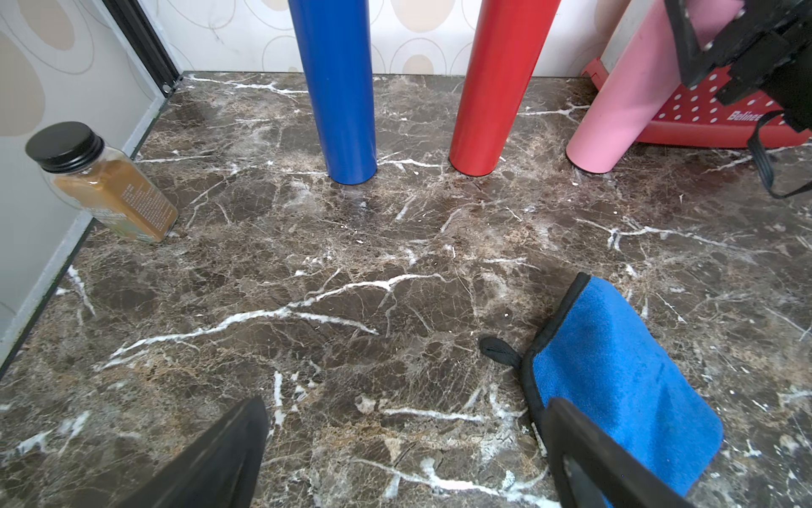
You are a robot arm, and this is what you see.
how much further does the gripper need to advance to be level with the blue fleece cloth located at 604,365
8.6 centimetres

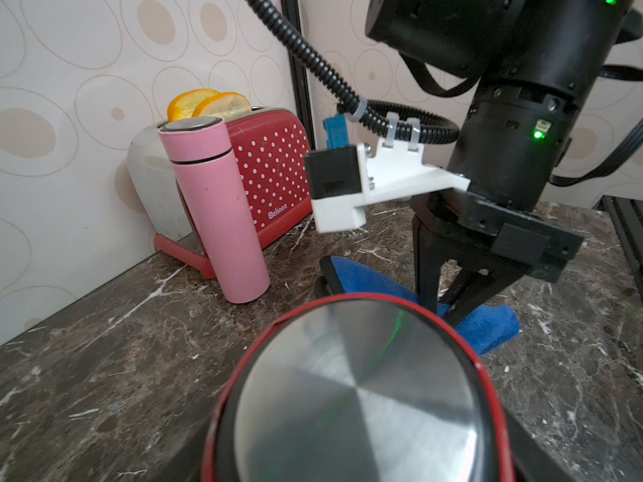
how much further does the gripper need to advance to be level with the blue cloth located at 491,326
9.0 centimetres

